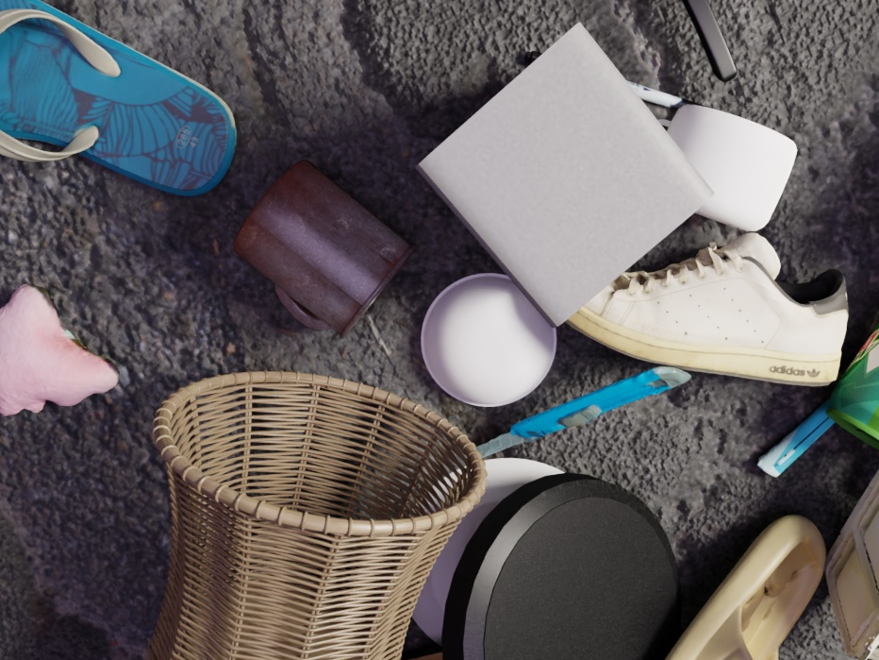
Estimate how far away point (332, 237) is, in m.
0.60
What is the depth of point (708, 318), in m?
0.61
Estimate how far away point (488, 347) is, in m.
0.66
